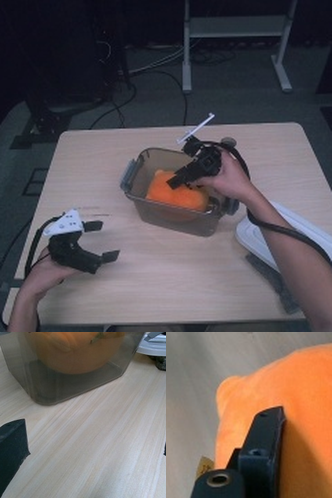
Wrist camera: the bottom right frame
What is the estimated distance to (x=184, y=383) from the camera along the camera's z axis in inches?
11.87

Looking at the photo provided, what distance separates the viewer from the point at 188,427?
28.1 centimetres

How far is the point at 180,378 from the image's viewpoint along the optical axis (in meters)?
0.306

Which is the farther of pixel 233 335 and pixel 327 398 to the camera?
pixel 233 335

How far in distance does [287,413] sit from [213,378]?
199mm

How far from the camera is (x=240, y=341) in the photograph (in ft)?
0.957

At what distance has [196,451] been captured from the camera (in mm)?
268

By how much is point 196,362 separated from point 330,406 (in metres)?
0.230

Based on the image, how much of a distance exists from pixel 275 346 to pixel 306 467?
0.661 feet

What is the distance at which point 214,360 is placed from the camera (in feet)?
0.972

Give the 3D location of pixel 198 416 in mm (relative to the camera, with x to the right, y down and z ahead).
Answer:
(-44, 1, 281)

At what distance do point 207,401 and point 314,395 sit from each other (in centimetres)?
19.5

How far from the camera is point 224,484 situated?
0.222ft

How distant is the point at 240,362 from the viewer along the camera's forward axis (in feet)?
0.925

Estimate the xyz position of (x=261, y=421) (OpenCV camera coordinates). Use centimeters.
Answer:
(0.4, 0.2, 9.1)

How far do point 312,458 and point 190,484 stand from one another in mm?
189

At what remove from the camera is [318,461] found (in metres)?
0.086

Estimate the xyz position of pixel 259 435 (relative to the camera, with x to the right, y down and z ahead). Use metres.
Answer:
(0.003, 0.006, 0.082)
